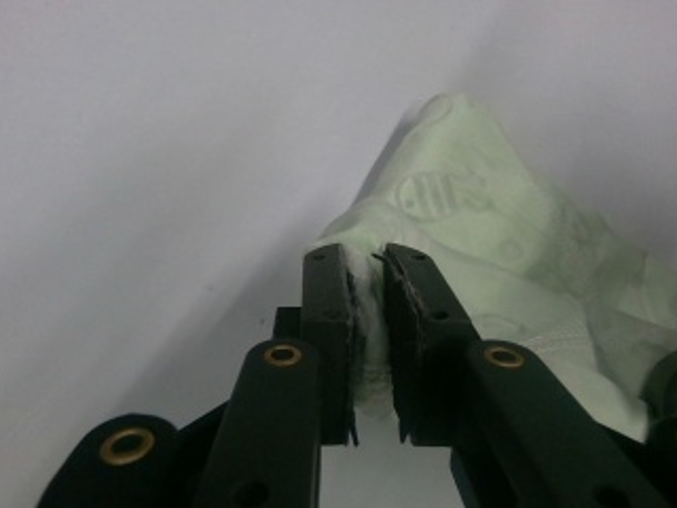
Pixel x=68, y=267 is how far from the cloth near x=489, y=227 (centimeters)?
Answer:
14.2
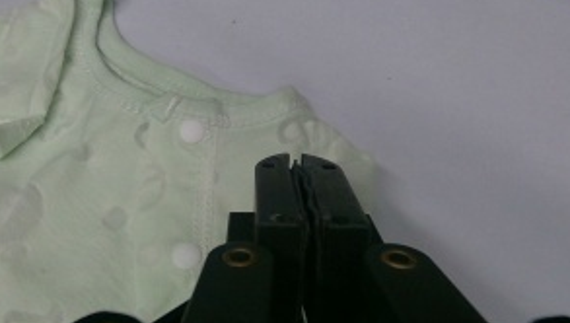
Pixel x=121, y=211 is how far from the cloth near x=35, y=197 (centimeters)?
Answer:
3.0
